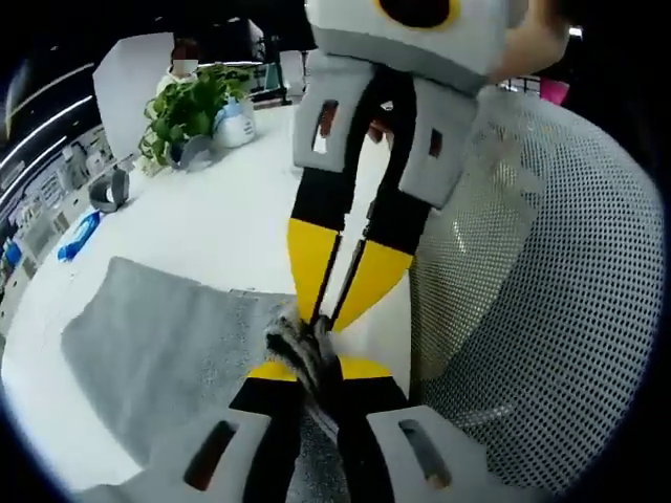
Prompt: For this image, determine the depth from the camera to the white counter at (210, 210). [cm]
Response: about 30.5 cm

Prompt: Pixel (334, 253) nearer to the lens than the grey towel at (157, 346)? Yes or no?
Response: yes

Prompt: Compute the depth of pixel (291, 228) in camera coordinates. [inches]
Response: about 3.6 in

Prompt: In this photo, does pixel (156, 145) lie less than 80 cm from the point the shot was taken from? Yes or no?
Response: yes

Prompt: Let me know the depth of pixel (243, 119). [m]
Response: about 0.533 m

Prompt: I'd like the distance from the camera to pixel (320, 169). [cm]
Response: about 8.8 cm

